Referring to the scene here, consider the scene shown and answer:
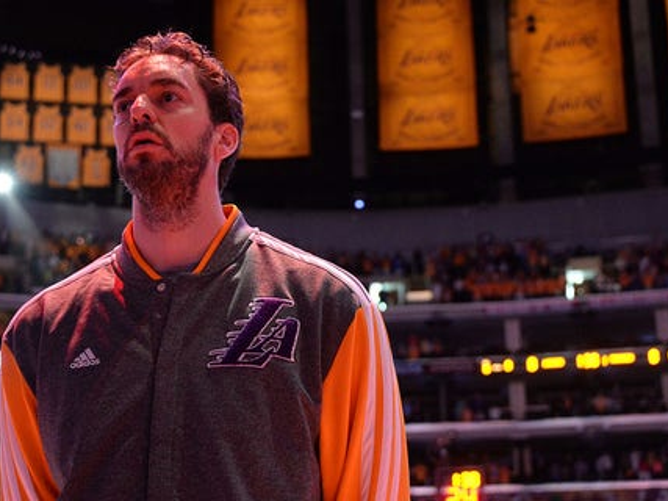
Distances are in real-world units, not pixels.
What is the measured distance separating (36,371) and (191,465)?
55cm

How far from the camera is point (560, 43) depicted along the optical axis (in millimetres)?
32274

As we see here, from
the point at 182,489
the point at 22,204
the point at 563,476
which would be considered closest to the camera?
the point at 182,489

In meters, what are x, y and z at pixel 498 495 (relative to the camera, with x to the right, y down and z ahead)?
(4.16, 6.20, 27.15)

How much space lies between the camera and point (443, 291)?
33.1m

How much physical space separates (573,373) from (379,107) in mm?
10146

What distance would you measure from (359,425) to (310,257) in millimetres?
506

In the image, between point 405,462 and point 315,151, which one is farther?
point 315,151

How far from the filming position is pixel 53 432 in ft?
8.42

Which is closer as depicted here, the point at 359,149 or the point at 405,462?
the point at 405,462

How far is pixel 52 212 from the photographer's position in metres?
35.6

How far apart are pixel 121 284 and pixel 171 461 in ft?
1.83

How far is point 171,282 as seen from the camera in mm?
2666

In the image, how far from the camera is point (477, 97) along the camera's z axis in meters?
32.9

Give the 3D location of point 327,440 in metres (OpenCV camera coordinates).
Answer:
(-0.02, 0.46, 2.57)

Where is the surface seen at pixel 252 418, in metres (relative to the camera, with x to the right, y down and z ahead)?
(-0.19, 0.39, 2.46)

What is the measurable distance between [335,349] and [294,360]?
115 mm

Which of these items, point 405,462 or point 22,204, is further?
point 22,204

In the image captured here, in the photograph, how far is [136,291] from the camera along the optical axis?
2.70m

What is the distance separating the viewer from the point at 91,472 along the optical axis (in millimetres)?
2457

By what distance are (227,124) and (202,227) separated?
0.30m

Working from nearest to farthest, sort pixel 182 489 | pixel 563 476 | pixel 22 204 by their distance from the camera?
pixel 182 489
pixel 563 476
pixel 22 204

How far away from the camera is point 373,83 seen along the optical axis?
33.4 metres
